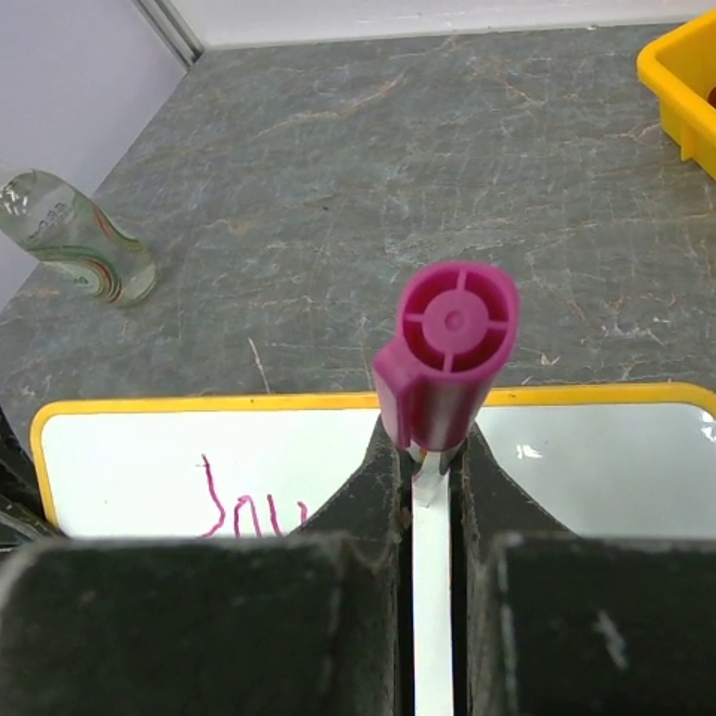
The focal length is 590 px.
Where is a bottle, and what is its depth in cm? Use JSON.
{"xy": [35, 208], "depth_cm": 45.6}
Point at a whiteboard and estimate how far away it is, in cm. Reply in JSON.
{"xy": [621, 461], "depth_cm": 18.5}
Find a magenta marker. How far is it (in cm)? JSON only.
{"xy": [436, 372], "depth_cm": 6.3}
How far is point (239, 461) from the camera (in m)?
0.24
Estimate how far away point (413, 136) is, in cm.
52.3
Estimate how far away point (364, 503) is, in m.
0.09
